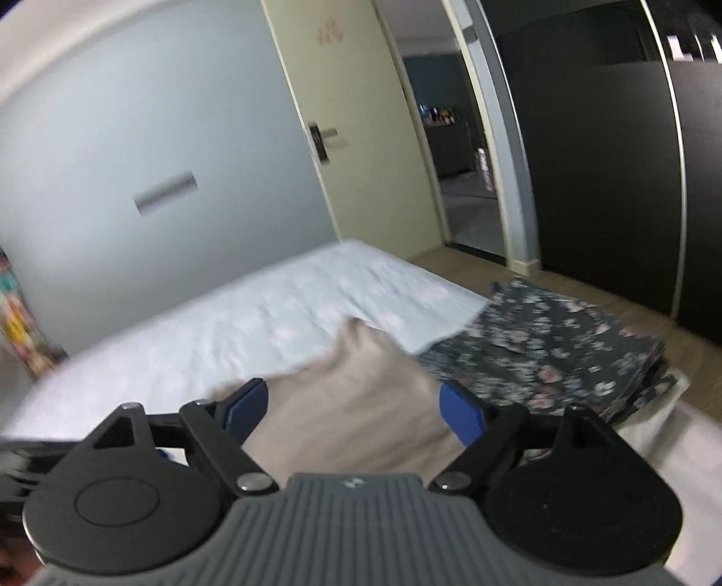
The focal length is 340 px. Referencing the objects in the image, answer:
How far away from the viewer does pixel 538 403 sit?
0.279m

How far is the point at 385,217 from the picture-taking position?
2.038 metres

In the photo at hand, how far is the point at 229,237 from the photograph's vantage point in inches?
72.37

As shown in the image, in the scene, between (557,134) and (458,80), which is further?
(458,80)

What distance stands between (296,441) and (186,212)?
1.852 meters

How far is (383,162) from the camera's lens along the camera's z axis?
1.905m

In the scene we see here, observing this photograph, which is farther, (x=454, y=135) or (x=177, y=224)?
(x=454, y=135)

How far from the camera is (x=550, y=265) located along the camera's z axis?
149.7 cm

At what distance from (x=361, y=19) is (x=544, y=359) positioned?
2211 millimetres

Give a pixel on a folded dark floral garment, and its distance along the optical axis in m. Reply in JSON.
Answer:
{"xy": [564, 352], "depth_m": 0.318}

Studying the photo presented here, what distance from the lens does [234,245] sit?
1.860 metres

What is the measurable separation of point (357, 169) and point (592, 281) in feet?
4.633

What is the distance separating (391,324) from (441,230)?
1686 mm

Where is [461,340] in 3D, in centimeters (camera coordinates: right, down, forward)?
(12.8, 4.5, 39.7)

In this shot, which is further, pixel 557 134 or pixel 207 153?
pixel 207 153

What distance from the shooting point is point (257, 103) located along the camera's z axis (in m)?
1.620

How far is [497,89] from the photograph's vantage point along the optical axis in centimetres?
117.5

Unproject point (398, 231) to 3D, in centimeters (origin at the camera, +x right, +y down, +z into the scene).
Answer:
(26.2, -46.2, 210.6)
